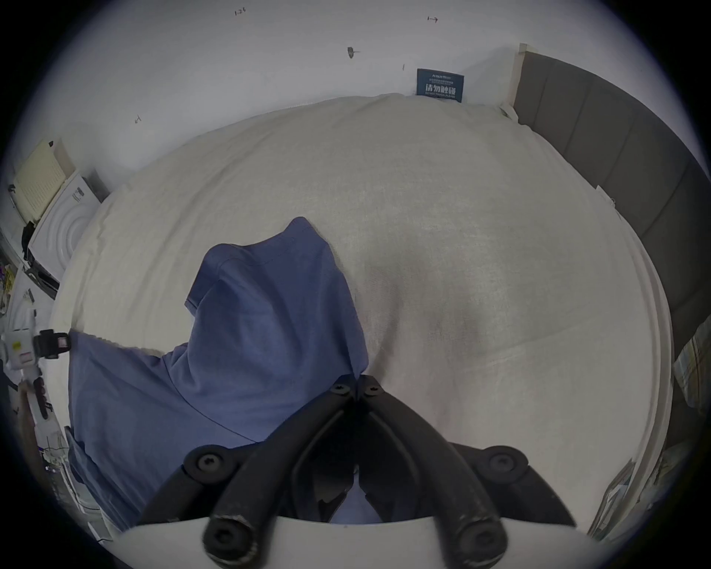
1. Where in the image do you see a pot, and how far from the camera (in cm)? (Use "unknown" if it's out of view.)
unknown
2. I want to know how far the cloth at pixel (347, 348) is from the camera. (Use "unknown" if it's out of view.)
13.7 cm
